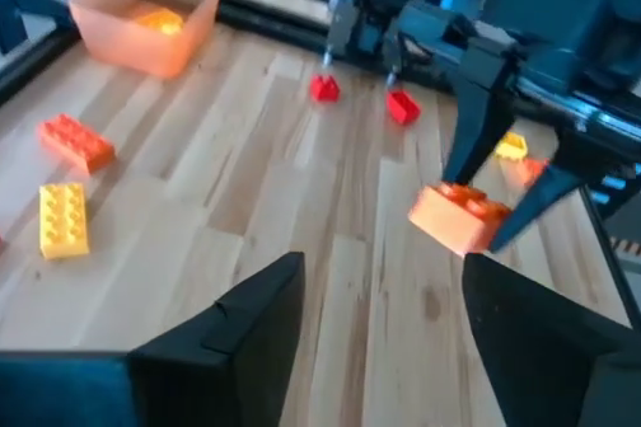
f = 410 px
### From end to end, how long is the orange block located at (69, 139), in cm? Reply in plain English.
I'd guess 7.1cm.

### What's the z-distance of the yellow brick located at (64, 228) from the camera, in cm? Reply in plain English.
Around 33.6cm.

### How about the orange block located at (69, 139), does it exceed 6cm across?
no

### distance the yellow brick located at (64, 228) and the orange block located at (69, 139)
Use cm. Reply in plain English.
approx 10.5cm

